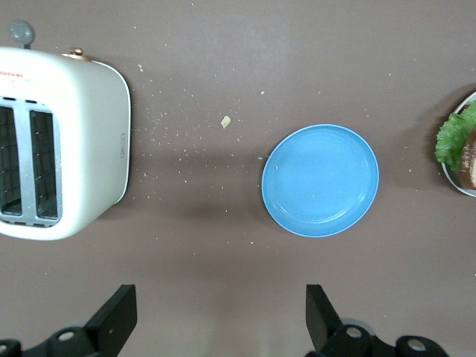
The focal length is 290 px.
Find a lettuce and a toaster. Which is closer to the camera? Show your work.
Lettuce: pixel (455, 132), depth ≈ 45.4 cm
Toaster: pixel (65, 103), depth ≈ 30.9 cm
Comparison: 30.9 < 45.4
Closer: toaster
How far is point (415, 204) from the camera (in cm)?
52.4
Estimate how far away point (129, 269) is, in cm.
54.9
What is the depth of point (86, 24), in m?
0.430
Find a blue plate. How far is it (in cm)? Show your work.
Pixel: (320, 182)
Edges: (262, 180), (378, 180)
Span in pixels = 378 − 262 = 116 px
Actual span ≈ 19.8 cm
Depth = focal length × actual span ÷ span in pixels = 290 × 19.8 ÷ 116 = 49.5 cm
